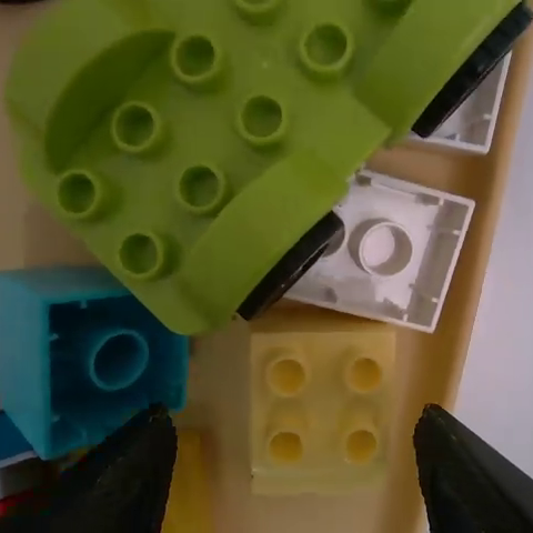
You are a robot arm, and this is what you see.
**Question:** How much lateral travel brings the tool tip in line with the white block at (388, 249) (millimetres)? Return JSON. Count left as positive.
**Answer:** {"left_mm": -22}

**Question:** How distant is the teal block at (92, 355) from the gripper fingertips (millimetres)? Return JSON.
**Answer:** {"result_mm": 45}

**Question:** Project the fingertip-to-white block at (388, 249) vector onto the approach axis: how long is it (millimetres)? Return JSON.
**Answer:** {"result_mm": 23}

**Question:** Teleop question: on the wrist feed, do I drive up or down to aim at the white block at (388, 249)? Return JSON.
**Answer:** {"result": "up"}

